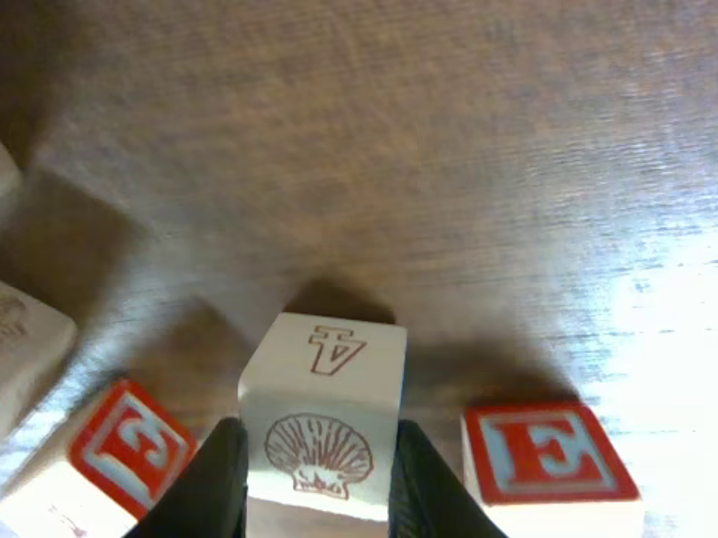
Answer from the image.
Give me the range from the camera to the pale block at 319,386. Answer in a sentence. Relative to the camera, the pale block at 319,386 sits at a depth of 0.090 m.
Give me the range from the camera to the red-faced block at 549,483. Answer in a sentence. Relative to the camera, the red-faced block at 549,483 sits at a depth of 0.098 m.
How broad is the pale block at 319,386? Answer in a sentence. Edge to edge, the pale block at 319,386 spans 0.029 m.
